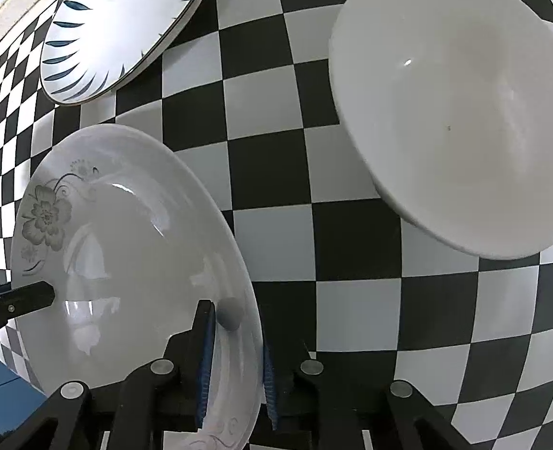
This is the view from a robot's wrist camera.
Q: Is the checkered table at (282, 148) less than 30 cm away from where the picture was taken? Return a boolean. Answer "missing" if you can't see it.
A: true
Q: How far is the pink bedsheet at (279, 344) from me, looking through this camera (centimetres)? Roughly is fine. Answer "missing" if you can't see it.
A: missing
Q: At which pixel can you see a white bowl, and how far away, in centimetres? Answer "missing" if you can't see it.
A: (460, 110), 12 cm
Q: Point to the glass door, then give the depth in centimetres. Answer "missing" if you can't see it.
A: missing
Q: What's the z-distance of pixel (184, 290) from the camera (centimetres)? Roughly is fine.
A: 13
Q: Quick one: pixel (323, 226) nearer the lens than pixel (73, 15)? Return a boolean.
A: true
